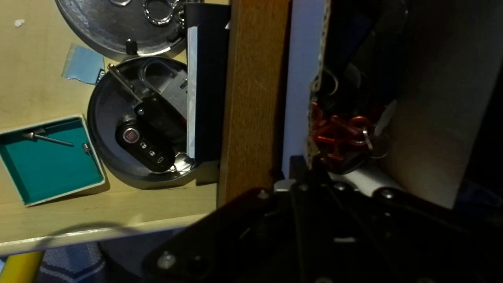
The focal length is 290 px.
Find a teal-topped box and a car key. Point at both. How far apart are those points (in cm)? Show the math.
Teal-topped box: at (55, 169), depth ≈ 27.4 cm
Car key: at (138, 140), depth ≈ 28.6 cm
Gap in the image plane ≈ 7.9 cm
Depth gap = 28.6 − 27.4 = 1.2 cm
Straight-line distance = √(gap in the image plane² + depth gap²) = √(7.9² + 1.2²) = 8.0 cm
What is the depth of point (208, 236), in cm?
9.5
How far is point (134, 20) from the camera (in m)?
0.270
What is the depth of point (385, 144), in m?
0.227
